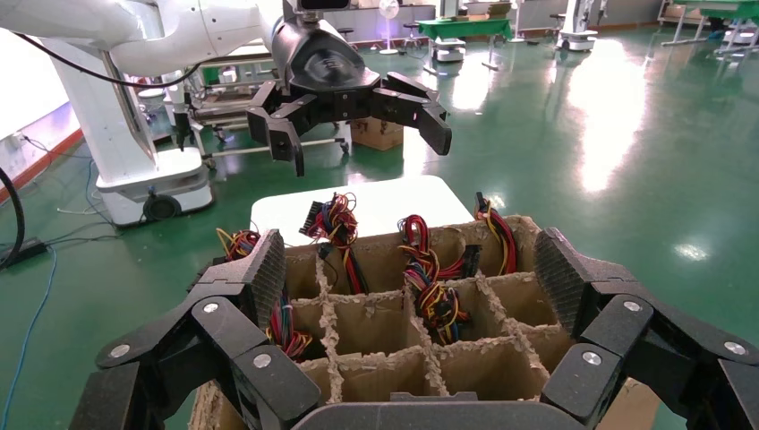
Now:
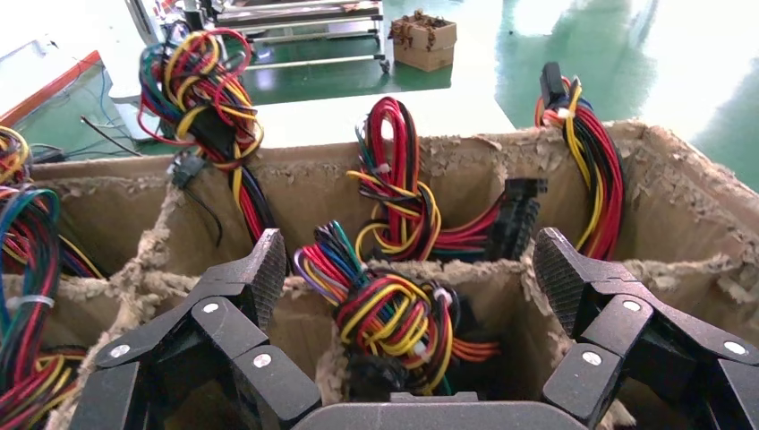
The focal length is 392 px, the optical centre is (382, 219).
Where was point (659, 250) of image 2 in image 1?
[532, 270]
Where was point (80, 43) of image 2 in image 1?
[49, 135]
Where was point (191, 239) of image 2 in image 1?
[328, 282]
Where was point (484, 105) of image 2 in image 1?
[438, 189]
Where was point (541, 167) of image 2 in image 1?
[479, 237]
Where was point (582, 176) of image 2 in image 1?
[497, 241]
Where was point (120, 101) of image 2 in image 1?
[106, 190]
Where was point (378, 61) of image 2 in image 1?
[338, 143]
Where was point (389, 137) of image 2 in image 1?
[414, 229]
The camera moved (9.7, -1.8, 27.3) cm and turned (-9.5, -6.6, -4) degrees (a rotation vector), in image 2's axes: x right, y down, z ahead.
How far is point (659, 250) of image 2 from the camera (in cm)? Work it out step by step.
Same point in image 1: (532, 270)
Lens distortion: small
Corrected for the turn = (532, 270) rotated by (9.5, 6.6, 4) degrees = (583, 218)
Parallax in x = 583 - 659 = -76 px
Pixels from centre = 583 - 382 = 201 px
Depth = (focal length * move right - pixels from centre * move ahead) / parallax = (392 * 9.7 - 201 * 27.3) / (-76) = (3802.4 - 5487.3) / (-76) = -1684.9 / (-76) = 22.2 cm
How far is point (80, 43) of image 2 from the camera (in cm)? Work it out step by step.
Same point in image 1: (49, 135)
Lens distortion: small
Corrected for the turn = (49, 135) rotated by (9.5, 6.6, 4) degrees = (114, 53)
Parallax in x = 114 - 80 = 34 px
Pixels from centre = 114 - 382 = -268 px
Depth = (focal length * move right - pixels from centre * move ahead) / parallax = (392 * 9.7 - (-268) * 27.3) / 34 = (3802.4 - (-7316.4)) / 34 = 11118.8 / 34 = 327.0 cm
